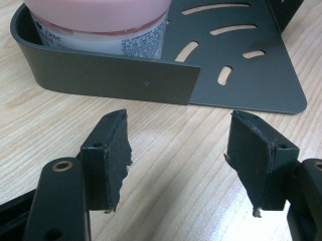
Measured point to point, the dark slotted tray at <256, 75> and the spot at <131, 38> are 120 mm apart.
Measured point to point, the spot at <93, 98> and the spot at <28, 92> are 47 mm apart.
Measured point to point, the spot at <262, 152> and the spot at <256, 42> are 177 mm apart.
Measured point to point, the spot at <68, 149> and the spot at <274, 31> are 231 mm apart.
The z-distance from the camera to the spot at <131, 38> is 130 mm.
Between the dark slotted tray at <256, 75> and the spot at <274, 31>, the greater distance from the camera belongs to the spot at <274, 31>.
